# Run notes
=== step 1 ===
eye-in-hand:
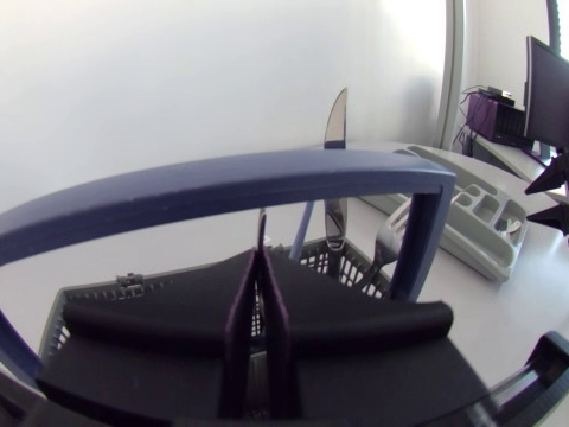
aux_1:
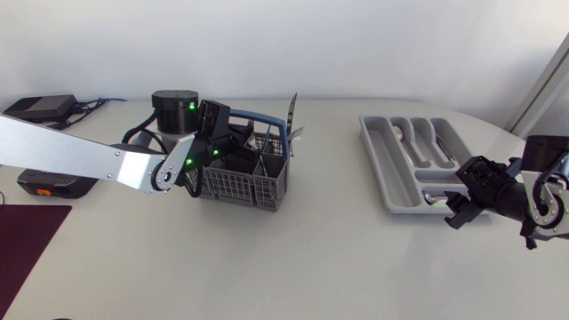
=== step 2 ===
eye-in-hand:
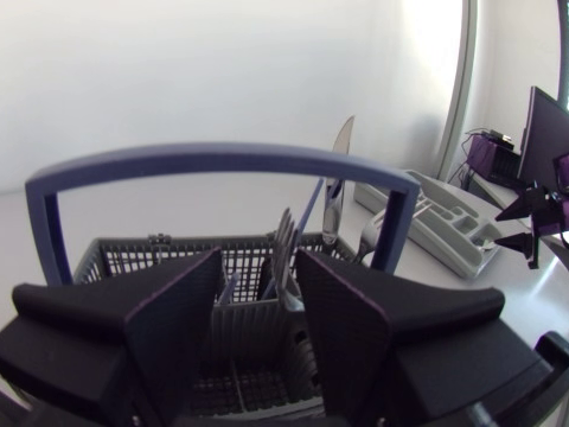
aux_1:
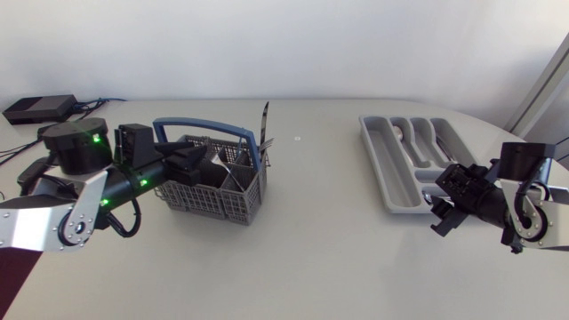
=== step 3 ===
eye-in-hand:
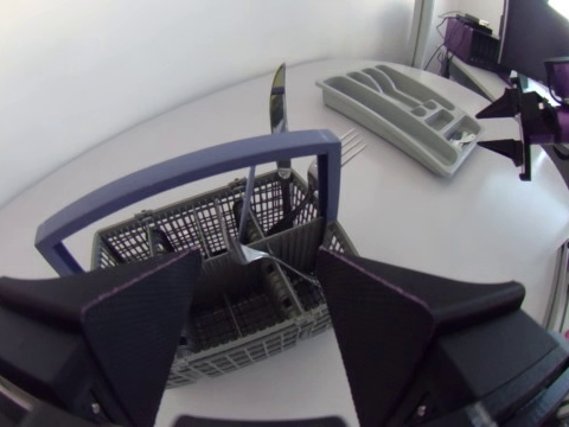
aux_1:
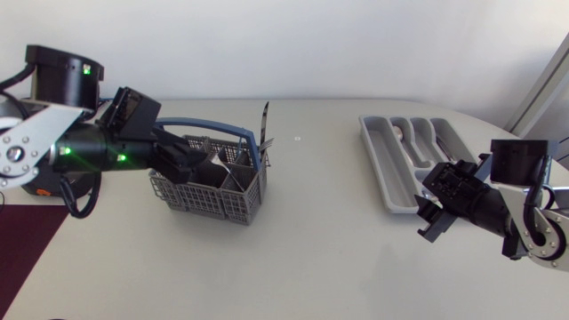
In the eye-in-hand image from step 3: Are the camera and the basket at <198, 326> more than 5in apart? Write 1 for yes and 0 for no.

1

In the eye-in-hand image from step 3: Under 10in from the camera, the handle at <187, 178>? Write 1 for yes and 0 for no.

1

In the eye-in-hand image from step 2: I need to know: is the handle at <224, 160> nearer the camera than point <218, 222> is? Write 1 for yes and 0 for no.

1

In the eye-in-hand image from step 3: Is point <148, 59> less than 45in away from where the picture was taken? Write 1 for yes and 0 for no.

1

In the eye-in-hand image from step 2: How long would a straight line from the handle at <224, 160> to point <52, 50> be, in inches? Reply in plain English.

22.7in or so.

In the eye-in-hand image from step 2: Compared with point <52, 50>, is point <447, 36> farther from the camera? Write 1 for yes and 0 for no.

1

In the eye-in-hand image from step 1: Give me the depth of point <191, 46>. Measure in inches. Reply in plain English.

Depth: 17.2in.

